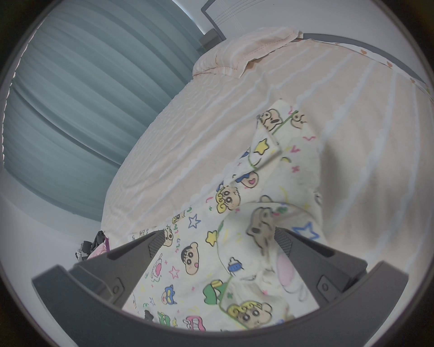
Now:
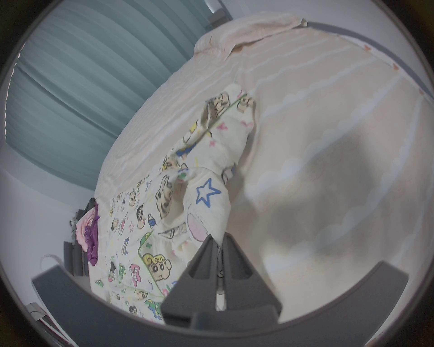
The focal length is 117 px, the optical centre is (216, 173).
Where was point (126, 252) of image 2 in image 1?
[173, 302]
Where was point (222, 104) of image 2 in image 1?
[273, 121]
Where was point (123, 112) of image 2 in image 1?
[124, 140]
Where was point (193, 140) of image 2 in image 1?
[262, 163]
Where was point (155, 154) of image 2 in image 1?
[190, 181]
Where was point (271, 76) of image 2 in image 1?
[306, 91]
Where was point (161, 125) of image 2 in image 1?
[185, 148]
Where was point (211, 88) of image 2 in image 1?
[241, 105]
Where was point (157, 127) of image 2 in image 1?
[181, 151]
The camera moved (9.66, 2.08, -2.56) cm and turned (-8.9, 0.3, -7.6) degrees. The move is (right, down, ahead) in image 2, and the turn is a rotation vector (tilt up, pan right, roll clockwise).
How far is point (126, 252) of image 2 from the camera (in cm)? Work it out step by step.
Same point in image 1: (173, 302)
Lens distortion: too large to triangulate
Depth by eye ≈ 20.6 cm
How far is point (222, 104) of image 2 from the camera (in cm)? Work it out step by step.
Same point in image 1: (273, 121)
Lens distortion: too large to triangulate
Depth by eye ≈ 18.7 cm
